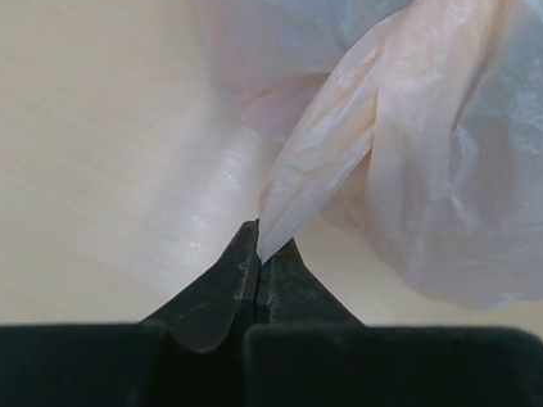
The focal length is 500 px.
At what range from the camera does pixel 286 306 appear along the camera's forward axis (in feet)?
0.281

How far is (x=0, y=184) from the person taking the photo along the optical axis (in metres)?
0.264

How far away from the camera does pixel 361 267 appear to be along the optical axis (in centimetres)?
25.9

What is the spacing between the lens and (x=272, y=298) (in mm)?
90

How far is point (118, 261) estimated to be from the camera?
26.9 cm

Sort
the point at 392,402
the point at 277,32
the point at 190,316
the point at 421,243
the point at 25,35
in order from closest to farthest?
the point at 392,402
the point at 190,316
the point at 421,243
the point at 277,32
the point at 25,35

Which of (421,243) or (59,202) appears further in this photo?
(59,202)

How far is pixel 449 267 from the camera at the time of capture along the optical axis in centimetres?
17.1

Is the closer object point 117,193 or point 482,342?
point 482,342

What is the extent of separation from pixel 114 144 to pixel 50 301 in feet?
0.309

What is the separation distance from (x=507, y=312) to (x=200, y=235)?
165mm

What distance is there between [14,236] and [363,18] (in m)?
0.209

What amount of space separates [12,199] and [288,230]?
0.642ft

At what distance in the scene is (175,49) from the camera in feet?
0.795

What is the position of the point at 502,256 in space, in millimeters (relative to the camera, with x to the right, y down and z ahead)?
(79, 18, 169)

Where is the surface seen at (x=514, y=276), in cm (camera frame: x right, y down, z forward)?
(8.5, 2.6, 17.5)

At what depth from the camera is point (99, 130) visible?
0.833 ft

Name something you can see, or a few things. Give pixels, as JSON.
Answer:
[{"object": "bag", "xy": [315, 136]}]
